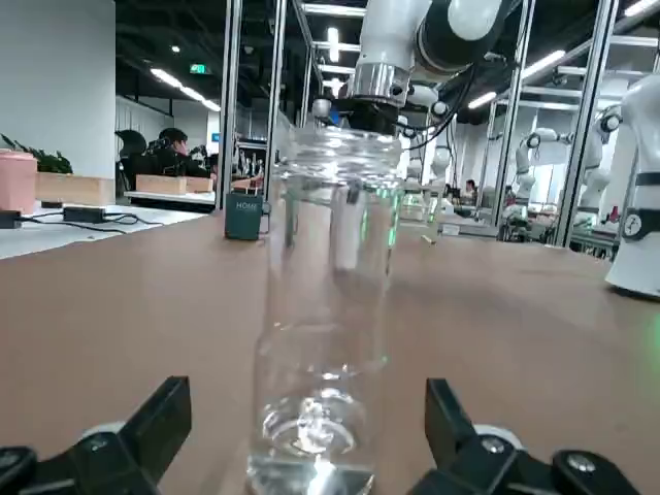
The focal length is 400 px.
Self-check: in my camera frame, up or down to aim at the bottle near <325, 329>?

Up.

